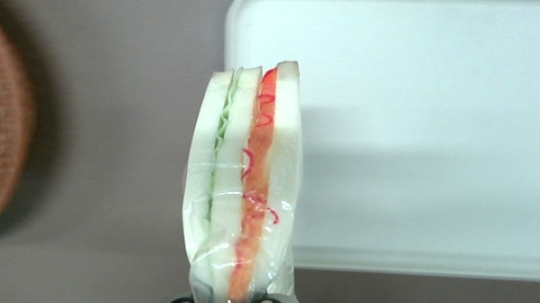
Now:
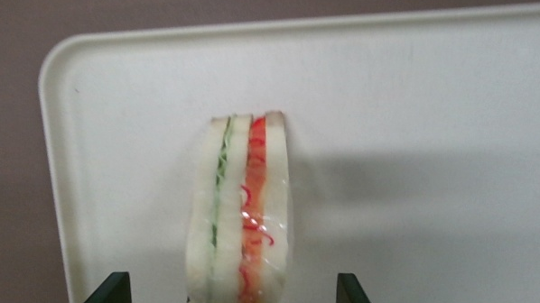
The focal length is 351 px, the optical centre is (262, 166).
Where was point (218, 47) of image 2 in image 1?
[356, 3]
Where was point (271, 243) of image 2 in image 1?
moved
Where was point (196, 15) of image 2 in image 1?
out of view
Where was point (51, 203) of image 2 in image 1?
hidden
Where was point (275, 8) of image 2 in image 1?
out of view
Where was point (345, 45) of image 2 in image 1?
[446, 10]
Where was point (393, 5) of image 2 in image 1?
out of view
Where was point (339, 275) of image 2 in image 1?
on the gripper
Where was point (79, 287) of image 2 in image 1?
hidden
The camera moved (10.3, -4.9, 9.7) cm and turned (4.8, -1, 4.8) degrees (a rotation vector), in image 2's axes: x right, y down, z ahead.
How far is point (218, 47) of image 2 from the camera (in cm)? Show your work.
Match in image 1: (356, 3)
Lens distortion: small
With the camera's turn undone = (356, 3) rotated by (-4.8, 1, -4.8) degrees = (347, 30)
Parallax in x = 347 − 218 = 129 px
Pixels from centre = 347 − 262 = 85 px
Depth = (focal length × move right − pixels from centre × move ahead) / parallax = (351 × 10.3 − 85 × 9.7) / 129 = (3615.3 − 824.5) / 129 = 2790.8 / 129 = 21.6 cm
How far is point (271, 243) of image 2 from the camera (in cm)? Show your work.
Match in image 1: it moved, so can't triangulate
Depth by eye ≈ 14.8 cm
